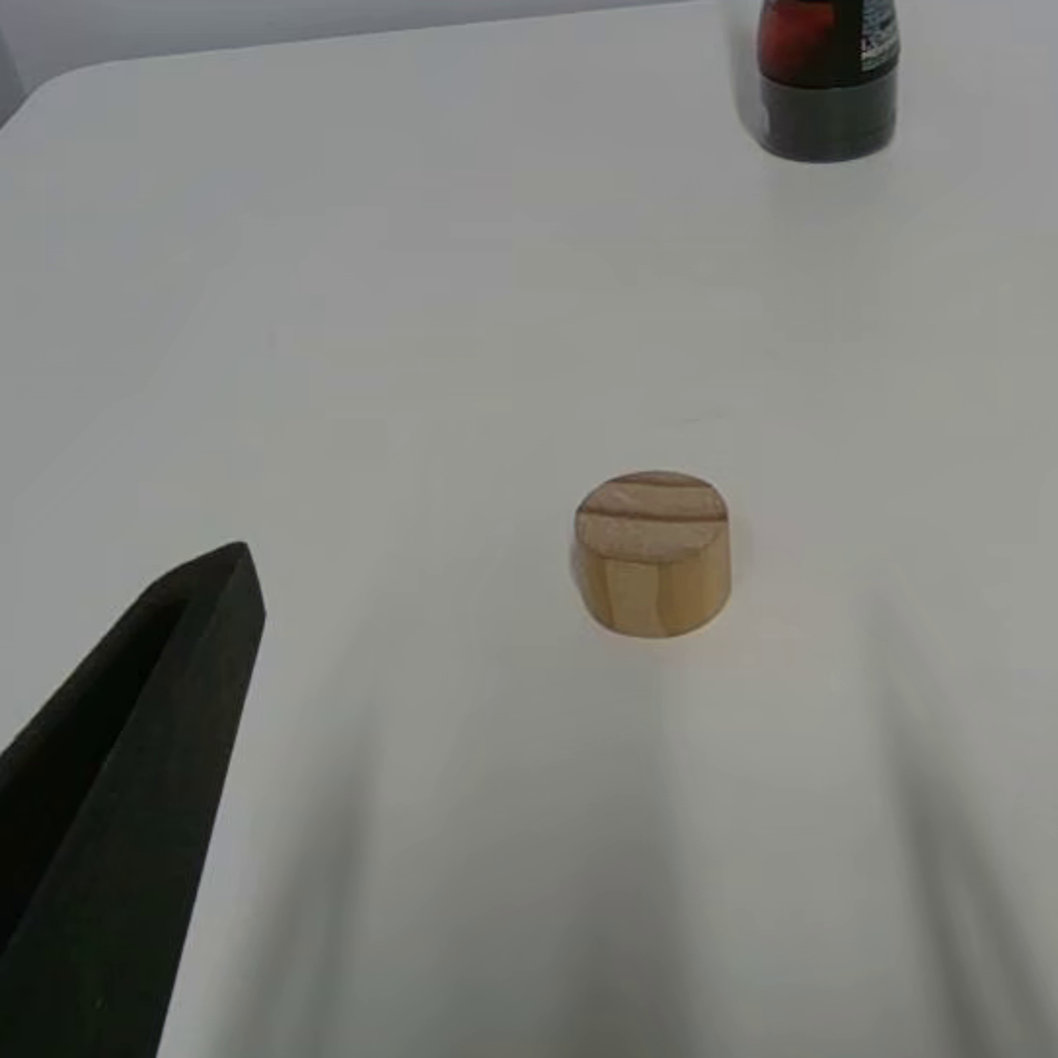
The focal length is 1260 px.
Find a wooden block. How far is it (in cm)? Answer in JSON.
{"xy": [649, 517], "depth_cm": 25.8}
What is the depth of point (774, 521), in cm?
28.9
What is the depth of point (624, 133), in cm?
46.5
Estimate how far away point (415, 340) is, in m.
0.36
